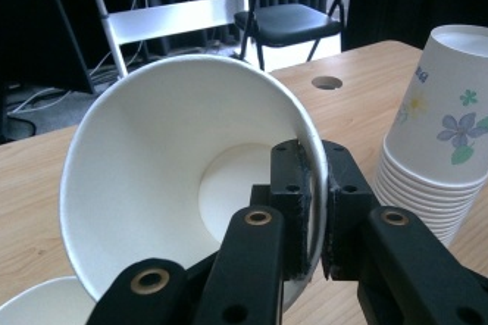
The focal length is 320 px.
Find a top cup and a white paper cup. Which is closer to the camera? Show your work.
Top cup: at (446, 133), depth ≈ 18.2 cm
White paper cup: at (183, 127), depth ≈ 14.5 cm
Compare the depths: 14.5 < 18.2
Closer to the camera: white paper cup
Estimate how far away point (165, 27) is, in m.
1.679
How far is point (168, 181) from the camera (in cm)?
15.7
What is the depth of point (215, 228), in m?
0.171
